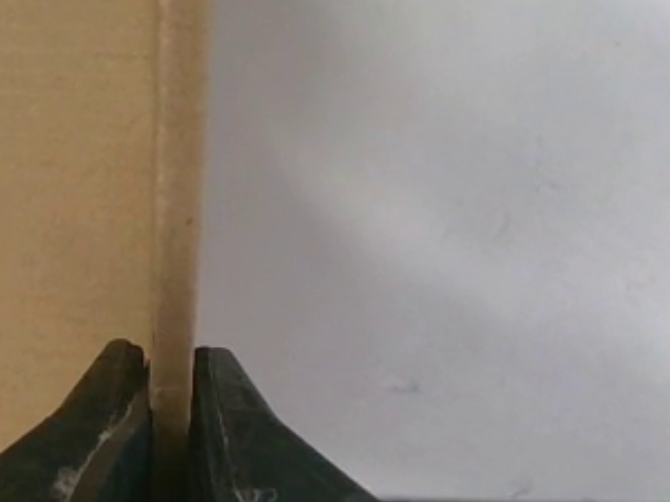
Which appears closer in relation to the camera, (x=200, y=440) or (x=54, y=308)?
(x=200, y=440)

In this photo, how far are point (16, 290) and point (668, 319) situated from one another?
0.121m

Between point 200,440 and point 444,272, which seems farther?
point 444,272

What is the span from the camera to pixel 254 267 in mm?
161

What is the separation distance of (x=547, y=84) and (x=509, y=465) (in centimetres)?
7.3

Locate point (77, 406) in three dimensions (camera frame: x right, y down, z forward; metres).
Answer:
(-0.031, 0.019, 0.102)

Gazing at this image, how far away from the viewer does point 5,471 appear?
82mm

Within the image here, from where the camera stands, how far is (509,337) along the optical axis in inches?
6.60

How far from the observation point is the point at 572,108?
0.155m

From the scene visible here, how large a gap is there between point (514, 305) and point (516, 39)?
4.7 cm

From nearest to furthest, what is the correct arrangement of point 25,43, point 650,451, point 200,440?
point 200,440 → point 25,43 → point 650,451

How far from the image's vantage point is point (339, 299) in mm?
164

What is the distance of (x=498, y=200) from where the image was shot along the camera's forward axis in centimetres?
15.9

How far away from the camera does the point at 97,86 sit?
154 mm

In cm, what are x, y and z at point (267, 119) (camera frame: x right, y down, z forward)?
(-1.2, -2.3, 15.3)

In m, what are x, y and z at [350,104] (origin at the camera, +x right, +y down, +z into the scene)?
(0.002, -0.025, 0.153)

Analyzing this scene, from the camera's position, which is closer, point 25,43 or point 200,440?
point 200,440

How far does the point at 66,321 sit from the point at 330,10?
76 mm

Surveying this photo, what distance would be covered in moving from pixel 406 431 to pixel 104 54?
3.60 inches

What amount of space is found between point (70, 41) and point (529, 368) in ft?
0.340

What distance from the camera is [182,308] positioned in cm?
11.4

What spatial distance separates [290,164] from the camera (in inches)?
6.13

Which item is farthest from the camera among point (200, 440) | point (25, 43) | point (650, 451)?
point (650, 451)
